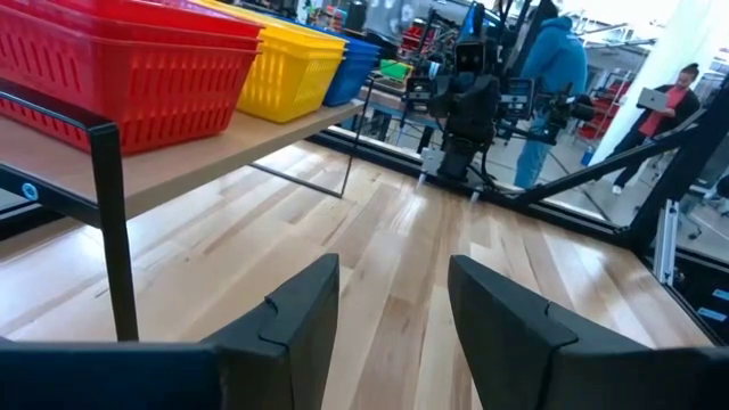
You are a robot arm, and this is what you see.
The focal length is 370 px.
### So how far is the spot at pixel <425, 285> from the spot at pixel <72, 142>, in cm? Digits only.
34.2

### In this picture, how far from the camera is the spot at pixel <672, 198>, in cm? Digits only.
64.2

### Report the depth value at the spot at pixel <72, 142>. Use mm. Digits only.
170

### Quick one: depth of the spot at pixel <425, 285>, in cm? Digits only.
41.8

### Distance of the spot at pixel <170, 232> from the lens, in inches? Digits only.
15.0

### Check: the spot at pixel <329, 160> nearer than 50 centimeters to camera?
No

